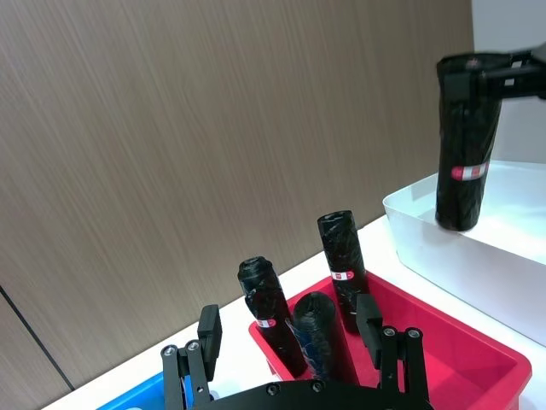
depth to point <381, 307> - 44.3 cm
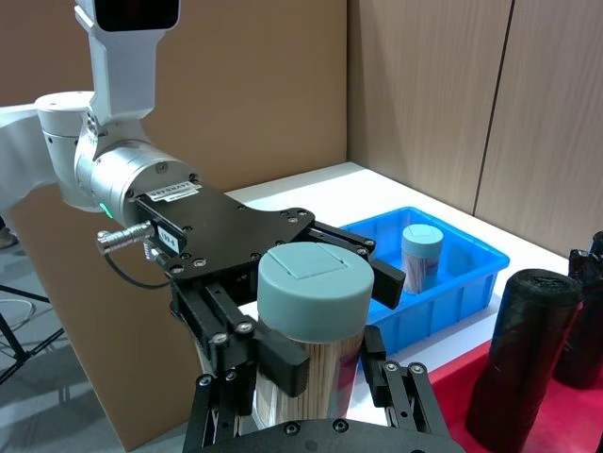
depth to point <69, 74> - 58.3 cm
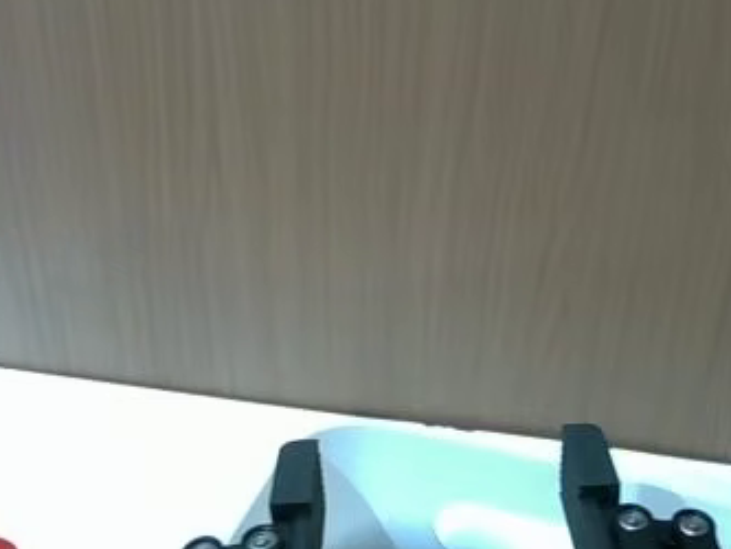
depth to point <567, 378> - 49.4 cm
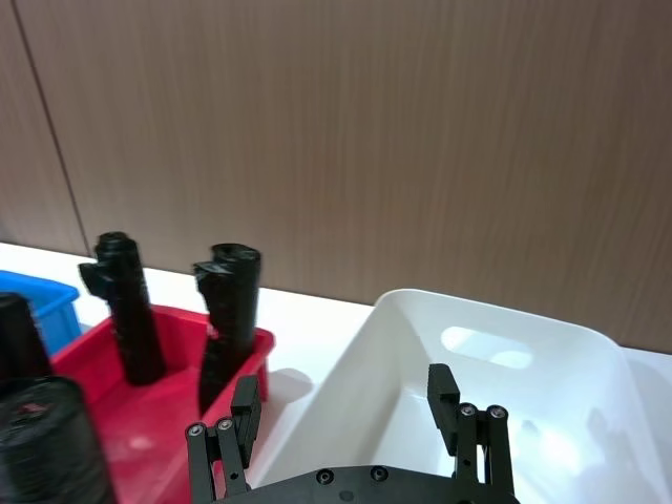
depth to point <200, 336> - 43.0 cm
